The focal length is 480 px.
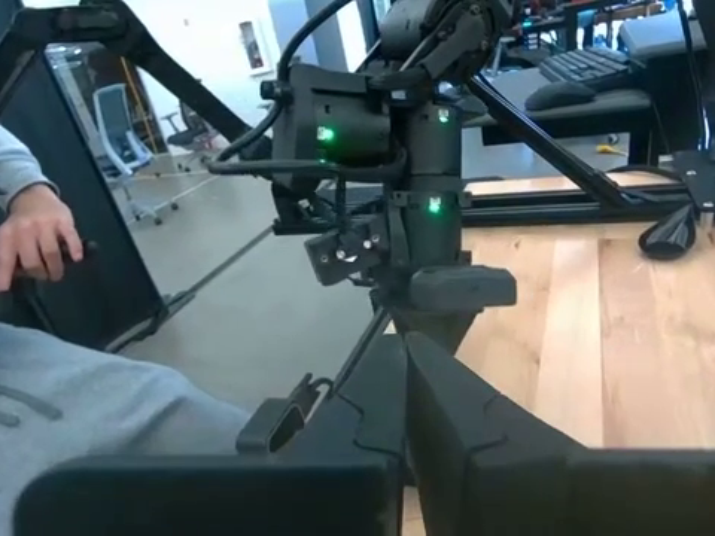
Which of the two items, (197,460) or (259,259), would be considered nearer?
(197,460)

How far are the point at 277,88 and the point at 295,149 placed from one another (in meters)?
0.038

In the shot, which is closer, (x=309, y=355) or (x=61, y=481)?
(x=61, y=481)

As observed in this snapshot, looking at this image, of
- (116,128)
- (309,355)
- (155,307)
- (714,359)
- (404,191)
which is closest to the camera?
(404,191)

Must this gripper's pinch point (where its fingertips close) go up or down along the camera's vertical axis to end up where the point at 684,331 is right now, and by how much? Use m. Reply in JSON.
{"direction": "down", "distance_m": 0.033}

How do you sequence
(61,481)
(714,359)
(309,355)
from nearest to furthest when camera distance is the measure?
(61,481)
(714,359)
(309,355)

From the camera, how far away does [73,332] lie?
212.9 centimetres

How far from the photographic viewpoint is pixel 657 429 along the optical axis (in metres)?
0.315

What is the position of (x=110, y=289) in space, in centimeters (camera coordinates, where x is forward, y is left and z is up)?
(224.9, 115.1, -10.1)

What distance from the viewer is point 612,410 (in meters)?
0.336

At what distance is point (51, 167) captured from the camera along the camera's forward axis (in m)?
1.987

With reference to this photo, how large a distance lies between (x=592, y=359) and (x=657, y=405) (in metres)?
0.061

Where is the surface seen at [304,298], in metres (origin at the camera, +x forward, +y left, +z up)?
(2.333, 0.255, -0.147)

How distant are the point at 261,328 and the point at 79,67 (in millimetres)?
3210

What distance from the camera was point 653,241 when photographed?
498mm

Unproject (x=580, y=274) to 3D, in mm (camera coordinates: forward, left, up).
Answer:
(501, -232, -7)

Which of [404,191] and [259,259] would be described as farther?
[259,259]

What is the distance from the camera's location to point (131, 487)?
1.36 inches

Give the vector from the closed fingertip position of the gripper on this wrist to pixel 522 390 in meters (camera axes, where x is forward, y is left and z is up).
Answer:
(0.264, -0.117, -0.076)

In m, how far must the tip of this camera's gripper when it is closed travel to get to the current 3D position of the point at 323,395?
0.320

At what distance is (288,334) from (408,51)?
1.841m

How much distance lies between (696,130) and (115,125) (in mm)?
4291

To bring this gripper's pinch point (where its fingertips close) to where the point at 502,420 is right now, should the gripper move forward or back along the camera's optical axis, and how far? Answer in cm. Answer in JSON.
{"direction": "back", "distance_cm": 4.3}

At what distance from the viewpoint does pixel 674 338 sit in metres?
0.387

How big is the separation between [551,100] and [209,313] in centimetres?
195.2

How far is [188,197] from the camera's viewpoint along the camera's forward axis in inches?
183.96

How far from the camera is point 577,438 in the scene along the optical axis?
0.323m
